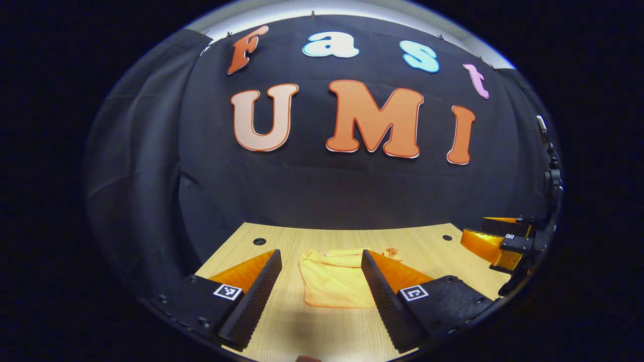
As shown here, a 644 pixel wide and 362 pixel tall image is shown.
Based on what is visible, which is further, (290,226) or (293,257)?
(290,226)

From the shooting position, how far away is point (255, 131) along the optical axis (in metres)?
0.59

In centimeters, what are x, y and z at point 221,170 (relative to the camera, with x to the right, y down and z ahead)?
(-45.4, -7.6, 63.2)

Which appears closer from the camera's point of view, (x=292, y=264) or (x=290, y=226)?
(x=292, y=264)

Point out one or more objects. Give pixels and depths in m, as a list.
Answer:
- table (443,256): 0.442 m

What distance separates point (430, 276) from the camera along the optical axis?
0.36 meters

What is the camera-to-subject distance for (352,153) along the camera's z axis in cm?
60.8

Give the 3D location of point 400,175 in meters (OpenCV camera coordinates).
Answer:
(0.333, -0.046, 0.618)

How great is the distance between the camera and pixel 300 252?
0.56 metres

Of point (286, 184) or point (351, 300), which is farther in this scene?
point (286, 184)

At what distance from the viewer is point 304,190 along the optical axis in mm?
663

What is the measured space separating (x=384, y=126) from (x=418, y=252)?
0.58 metres

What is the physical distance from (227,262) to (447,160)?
40.70 inches

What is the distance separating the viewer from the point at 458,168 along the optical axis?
23.10 inches

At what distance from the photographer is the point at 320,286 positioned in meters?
0.38

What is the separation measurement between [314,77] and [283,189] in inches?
21.84

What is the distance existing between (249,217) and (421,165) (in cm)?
83.6

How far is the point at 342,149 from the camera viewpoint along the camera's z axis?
1.971 ft
